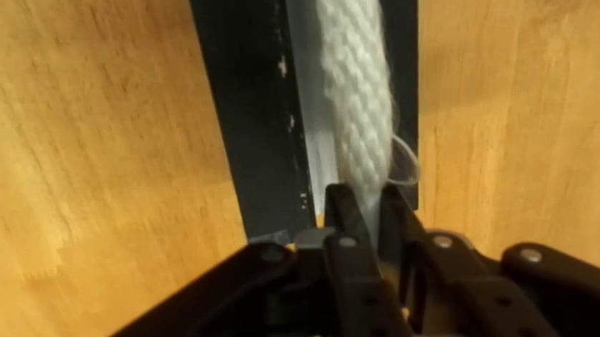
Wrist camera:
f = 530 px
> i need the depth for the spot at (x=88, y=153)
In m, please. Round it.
0.23
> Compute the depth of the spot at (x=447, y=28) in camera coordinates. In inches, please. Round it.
9
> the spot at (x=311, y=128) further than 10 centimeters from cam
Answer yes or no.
Yes
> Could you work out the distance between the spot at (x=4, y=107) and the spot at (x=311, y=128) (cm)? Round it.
13
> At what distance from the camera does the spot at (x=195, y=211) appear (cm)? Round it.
26
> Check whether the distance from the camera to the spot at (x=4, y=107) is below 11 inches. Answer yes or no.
Yes
